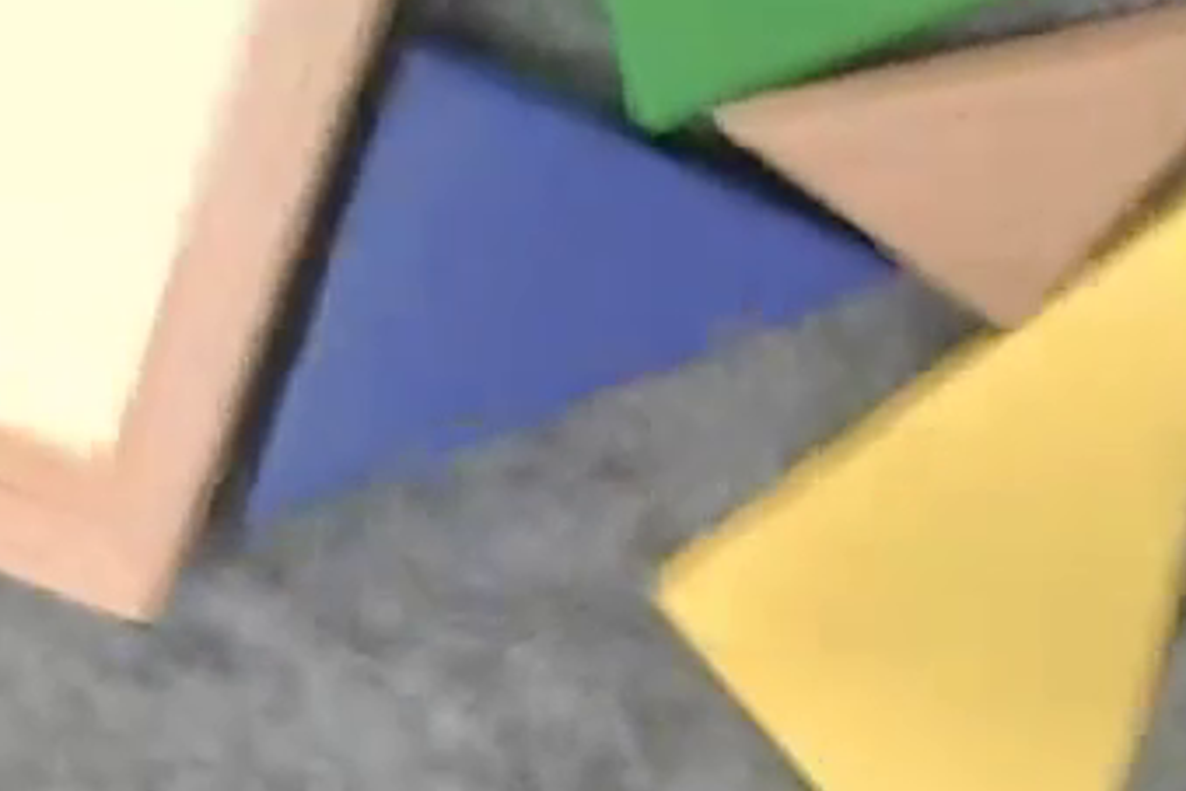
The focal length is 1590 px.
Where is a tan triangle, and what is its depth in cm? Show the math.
Location: (1009, 127)
Opposite edges: (1006, 43), (1058, 289)
Span in pixels = √((1058 - 1006)² + (289 - 43)²) = 251 px
Real span ≈ 2.2 cm
Distance from the camera = focal length × real span / span in pixels = 1590 × 2.2 / 251 = 13.9 cm
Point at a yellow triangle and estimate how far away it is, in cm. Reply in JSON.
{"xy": [995, 600], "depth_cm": 16.0}
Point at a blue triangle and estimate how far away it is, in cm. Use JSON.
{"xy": [505, 267], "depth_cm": 14.5}
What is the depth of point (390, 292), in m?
0.147
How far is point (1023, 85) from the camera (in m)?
0.134
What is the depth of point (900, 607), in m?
0.161
